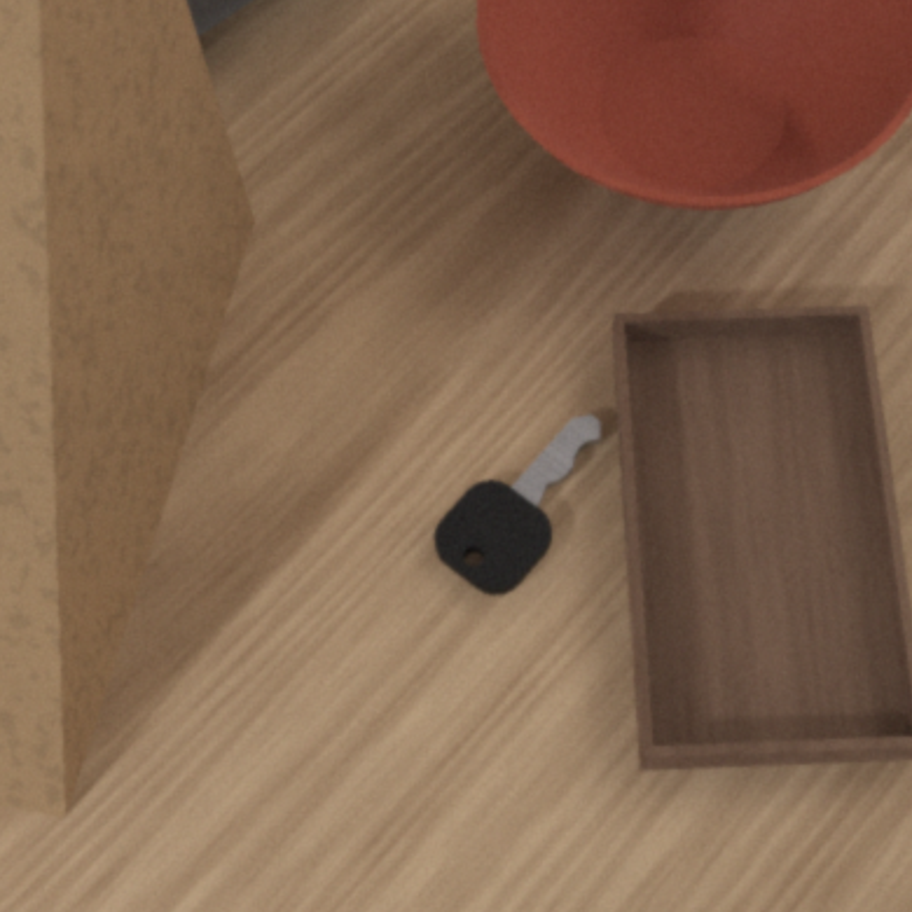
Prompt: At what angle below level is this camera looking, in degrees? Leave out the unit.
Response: 65

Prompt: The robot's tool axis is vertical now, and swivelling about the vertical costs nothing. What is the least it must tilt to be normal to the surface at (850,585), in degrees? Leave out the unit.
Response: 0

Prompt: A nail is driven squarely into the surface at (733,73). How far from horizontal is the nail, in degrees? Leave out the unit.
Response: 90

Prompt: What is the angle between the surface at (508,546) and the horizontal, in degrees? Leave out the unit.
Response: 0

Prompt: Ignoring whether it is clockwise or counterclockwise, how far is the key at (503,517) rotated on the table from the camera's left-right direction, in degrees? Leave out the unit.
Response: 50

